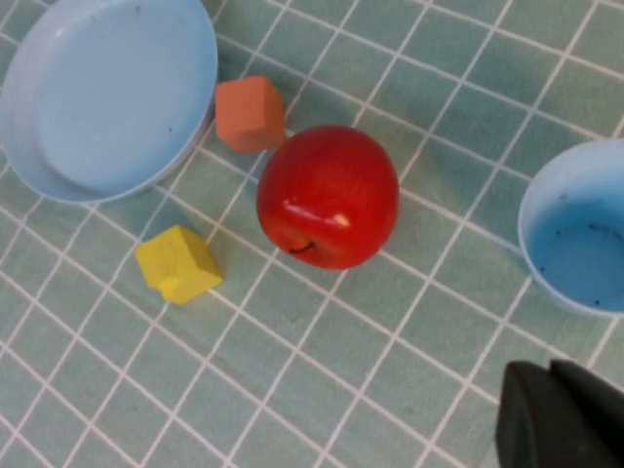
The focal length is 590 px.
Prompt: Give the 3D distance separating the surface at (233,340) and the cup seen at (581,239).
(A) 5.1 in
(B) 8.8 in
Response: (B) 8.8 in

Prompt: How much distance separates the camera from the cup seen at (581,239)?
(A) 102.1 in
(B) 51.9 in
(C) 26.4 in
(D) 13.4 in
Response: (D) 13.4 in

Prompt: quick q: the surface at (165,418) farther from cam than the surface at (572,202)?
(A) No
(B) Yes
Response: (B) Yes

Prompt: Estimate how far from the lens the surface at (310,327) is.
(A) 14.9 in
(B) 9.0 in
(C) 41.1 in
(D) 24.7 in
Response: (A) 14.9 in

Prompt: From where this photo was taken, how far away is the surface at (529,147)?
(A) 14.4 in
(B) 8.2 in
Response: (A) 14.4 in

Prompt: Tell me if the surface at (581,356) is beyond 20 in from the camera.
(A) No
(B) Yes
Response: (A) No

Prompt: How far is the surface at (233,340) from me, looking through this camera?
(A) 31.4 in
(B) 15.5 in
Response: (B) 15.5 in

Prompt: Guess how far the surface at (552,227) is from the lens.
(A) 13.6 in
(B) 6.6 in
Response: (A) 13.6 in

